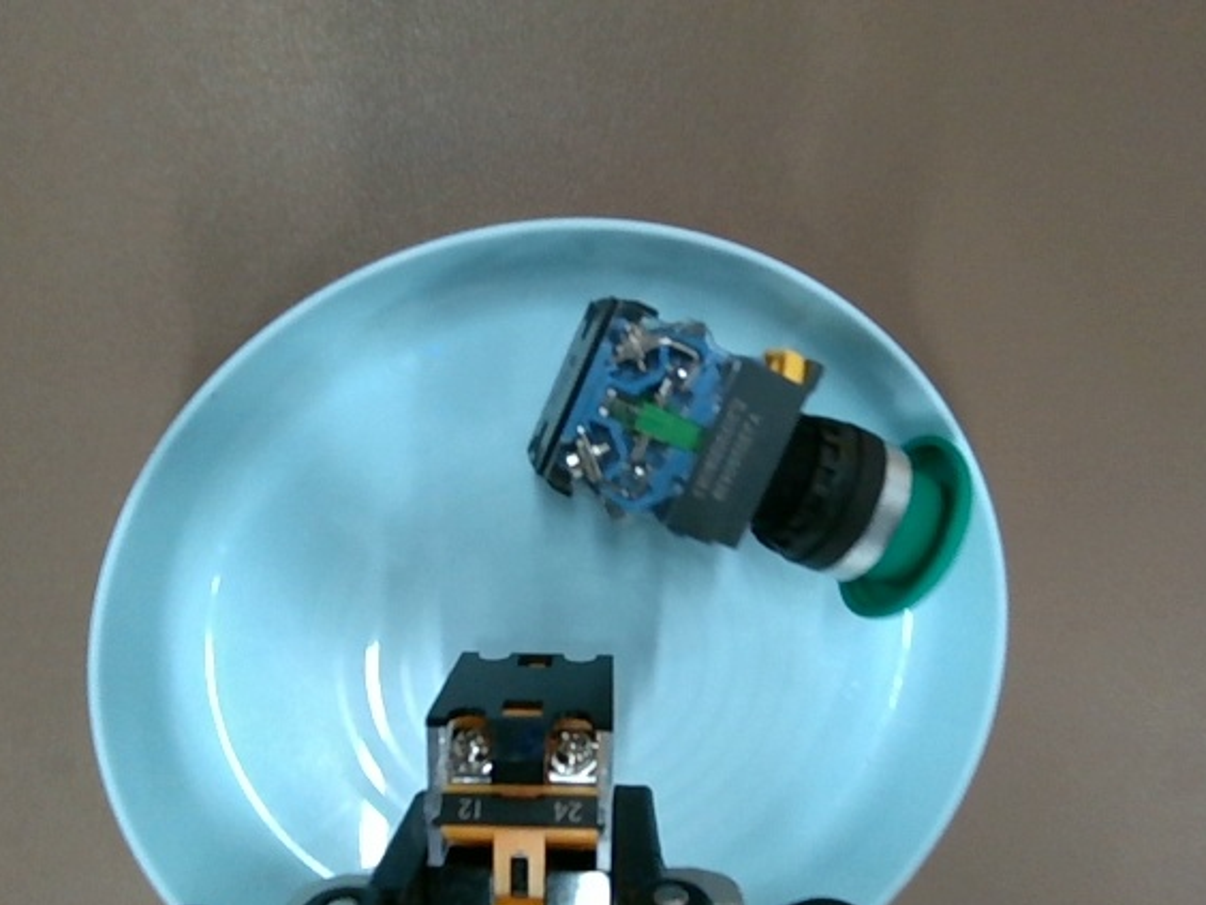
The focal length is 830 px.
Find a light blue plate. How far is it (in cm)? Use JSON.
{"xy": [336, 525], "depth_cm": 16.6}
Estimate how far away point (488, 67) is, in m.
0.15
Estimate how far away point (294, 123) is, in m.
0.15
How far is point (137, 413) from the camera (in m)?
0.16
